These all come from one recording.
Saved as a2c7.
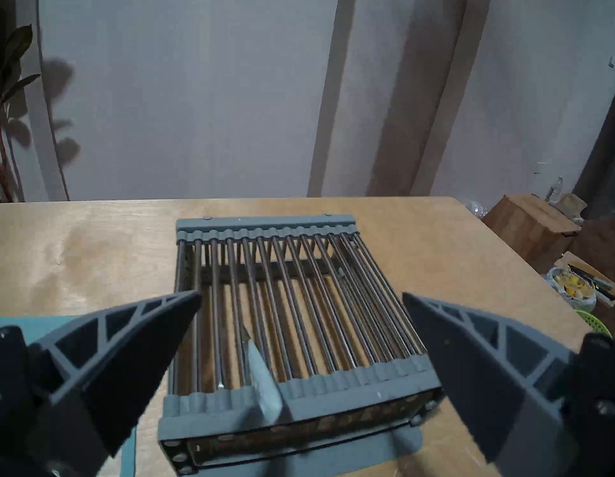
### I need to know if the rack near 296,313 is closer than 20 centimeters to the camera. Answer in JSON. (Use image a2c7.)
{"estimate": false}

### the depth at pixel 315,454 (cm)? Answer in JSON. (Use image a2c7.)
{"estimate_cm": 25.5}

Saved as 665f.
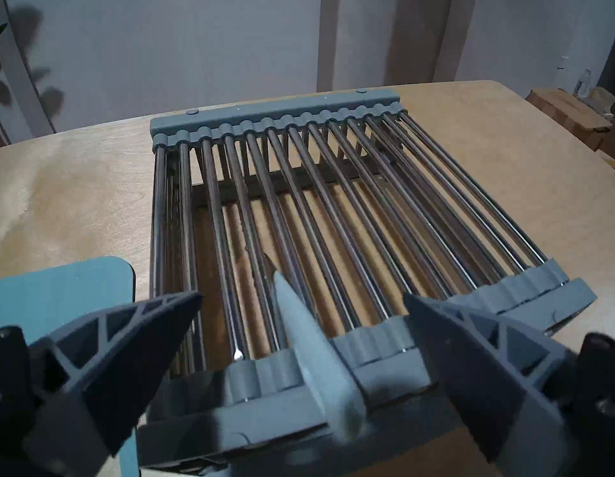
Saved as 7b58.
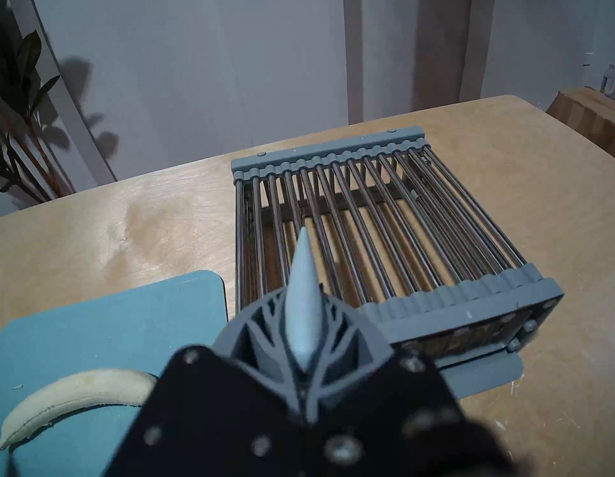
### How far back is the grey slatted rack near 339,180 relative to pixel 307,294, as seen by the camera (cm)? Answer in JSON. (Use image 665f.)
{"estimate_cm": 5.8}

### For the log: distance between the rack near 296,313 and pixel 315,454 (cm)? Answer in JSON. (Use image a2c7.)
{"estimate_cm": 11.9}

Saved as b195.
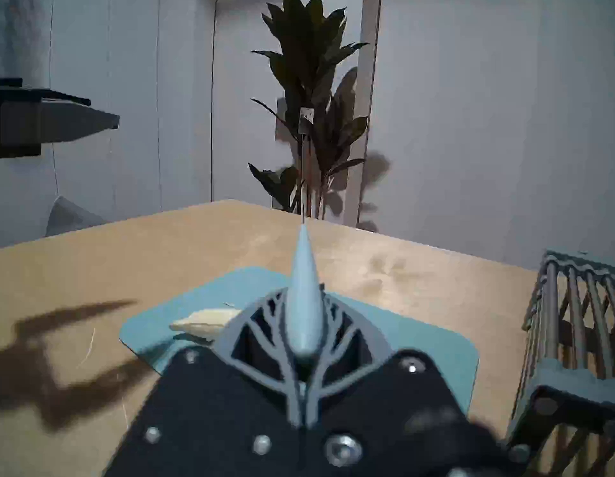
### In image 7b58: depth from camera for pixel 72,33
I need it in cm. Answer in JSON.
{"estimate_cm": 109.7}

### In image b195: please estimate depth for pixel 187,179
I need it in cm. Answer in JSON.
{"estimate_cm": 236.7}

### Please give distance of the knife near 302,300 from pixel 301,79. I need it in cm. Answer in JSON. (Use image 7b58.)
{"estimate_cm": 145.2}

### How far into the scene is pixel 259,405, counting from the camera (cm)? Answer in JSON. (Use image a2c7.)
{"estimate_cm": 19.7}

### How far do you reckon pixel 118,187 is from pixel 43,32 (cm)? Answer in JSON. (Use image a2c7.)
{"estimate_cm": 83.3}

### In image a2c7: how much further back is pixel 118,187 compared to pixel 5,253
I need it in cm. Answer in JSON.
{"estimate_cm": 122.4}

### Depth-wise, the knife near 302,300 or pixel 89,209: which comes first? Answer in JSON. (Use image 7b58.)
{"estimate": "knife near 302,300"}

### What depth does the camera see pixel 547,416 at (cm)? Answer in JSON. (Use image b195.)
{"estimate_cm": 11.7}

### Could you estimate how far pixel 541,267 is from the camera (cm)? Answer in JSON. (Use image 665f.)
{"estimate_cm": 15.3}

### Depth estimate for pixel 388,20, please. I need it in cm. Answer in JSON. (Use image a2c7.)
{"estimate_cm": 142.2}

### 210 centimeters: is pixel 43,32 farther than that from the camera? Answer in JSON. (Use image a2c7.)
{"estimate": false}

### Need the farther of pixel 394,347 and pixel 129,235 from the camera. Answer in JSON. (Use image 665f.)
{"estimate": "pixel 129,235"}

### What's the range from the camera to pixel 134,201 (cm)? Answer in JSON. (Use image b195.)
{"estimate_cm": 241.0}

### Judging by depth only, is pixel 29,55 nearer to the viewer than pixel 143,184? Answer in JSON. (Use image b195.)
{"estimate": true}

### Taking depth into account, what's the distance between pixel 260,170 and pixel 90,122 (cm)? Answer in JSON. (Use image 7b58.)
{"estimate_cm": 156.9}

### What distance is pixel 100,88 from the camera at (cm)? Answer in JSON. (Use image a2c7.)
{"estimate_cm": 127.4}

